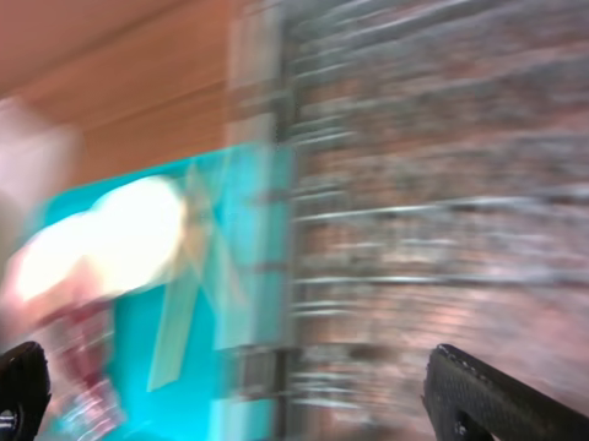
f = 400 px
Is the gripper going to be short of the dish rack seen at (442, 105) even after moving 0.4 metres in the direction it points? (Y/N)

N.

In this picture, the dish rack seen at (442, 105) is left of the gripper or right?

Right, that's it.

